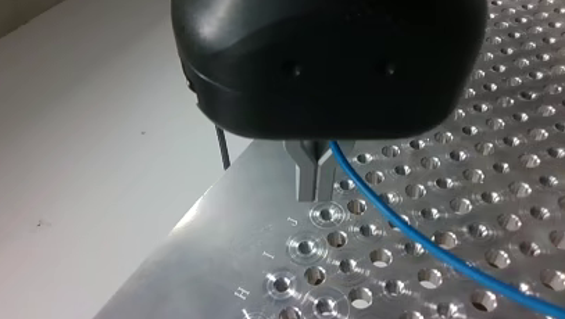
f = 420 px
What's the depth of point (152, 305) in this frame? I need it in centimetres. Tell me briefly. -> Roughly 17.3 cm.
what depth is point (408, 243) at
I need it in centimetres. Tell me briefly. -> It's about 17.8 cm away.
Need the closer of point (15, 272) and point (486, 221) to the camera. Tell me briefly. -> Point (486, 221), I think.
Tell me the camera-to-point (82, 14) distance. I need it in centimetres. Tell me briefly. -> Somewhere near 203.6 cm.
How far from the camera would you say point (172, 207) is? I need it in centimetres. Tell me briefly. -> Maybe 109.4 cm.
